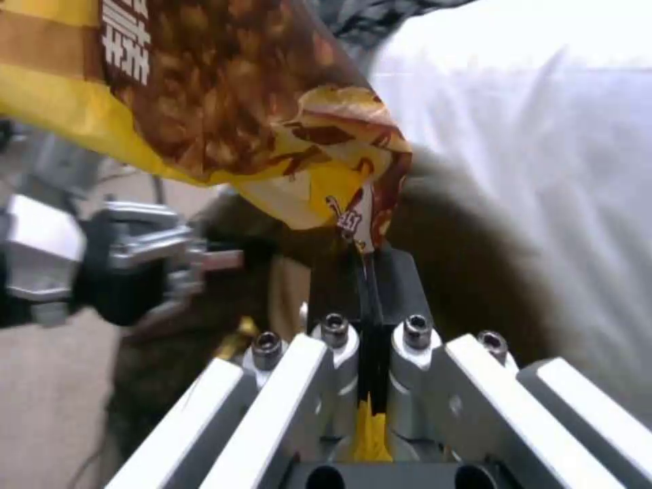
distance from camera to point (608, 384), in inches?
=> Somewhere near 12.0 in.
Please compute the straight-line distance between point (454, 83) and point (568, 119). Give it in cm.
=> It comes to 13.3 cm.
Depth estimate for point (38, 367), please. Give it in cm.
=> Close to 90.8 cm.
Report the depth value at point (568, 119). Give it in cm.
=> Around 29.5 cm.
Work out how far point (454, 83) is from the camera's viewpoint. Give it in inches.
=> Its depth is about 15.5 in.
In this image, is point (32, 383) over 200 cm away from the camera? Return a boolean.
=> false
